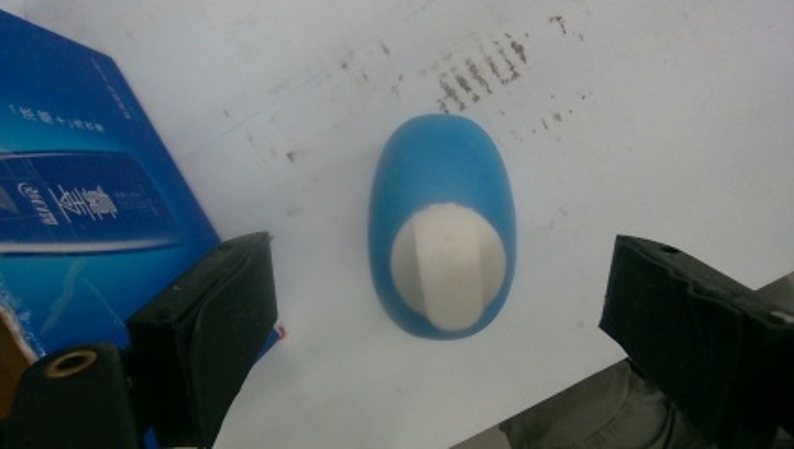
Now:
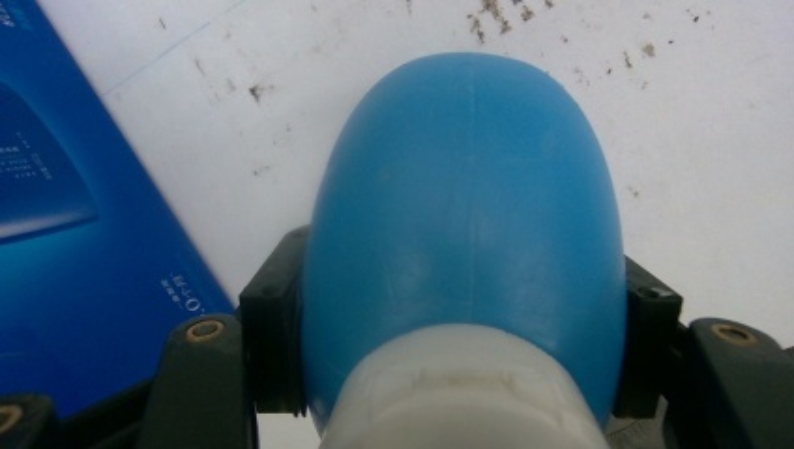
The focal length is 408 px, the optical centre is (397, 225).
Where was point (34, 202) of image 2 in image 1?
[150, 229]
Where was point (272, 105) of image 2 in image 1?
[303, 164]
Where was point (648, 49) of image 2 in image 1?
[557, 117]
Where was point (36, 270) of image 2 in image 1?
[155, 271]
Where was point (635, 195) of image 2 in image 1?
[564, 214]
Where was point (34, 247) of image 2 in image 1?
[153, 257]
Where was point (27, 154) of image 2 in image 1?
[145, 198]
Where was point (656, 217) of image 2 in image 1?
[581, 229]
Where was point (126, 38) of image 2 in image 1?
[199, 123]
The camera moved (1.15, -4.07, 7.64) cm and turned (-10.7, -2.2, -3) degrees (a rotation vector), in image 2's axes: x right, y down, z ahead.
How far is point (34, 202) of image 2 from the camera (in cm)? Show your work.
In image 1: (150, 229)
Lens distortion: small
With the camera's turn undone = (150, 229) rotated by (10.7, 2.2, 3) degrees = (169, 140)
Parallax in x = 169 − 34 = 135 px
Pixels from centre = 169 − 397 = -228 px
Depth = (focal length × move right − pixels from centre × move ahead) / parallax = (408 × 1.15 − (-228) × 7.64) / 135 = (469.2 − (-1741.92)) / 135 = 2211.12 / 135 = 16.4 cm
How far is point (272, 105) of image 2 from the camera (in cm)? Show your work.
In image 1: (303, 164)
Lens distortion: small
With the camera's turn undone = (303, 164) rotated by (10.7, 2.2, 3) degrees = (321, 79)
Parallax in x = 321 − 272 = 49 px
Pixels from centre = 321 − 397 = -76 px
Depth = (focal length × move right − pixels from centre × move ahead) / parallax = (408 × 1.15 − (-76) × 7.64) / 49 = (469.2 − (-580.64)) / 49 = 1049.84 / 49 = 21.4 cm
